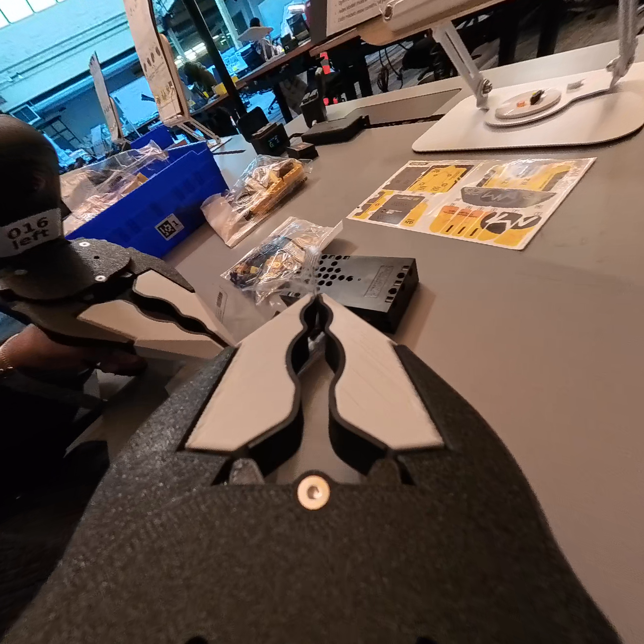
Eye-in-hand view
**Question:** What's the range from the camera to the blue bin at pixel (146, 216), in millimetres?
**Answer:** Roughly 446 millimetres.

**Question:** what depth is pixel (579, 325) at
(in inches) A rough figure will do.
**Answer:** Somewhere near 6 inches.

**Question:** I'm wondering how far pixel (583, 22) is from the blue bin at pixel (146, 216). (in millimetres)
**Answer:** They're about 3868 millimetres apart.

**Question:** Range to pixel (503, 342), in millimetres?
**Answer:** Close to 166 millimetres.

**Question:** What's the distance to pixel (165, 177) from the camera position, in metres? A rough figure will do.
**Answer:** 0.44 metres from the camera.

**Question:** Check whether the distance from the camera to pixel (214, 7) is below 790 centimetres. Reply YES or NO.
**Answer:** YES

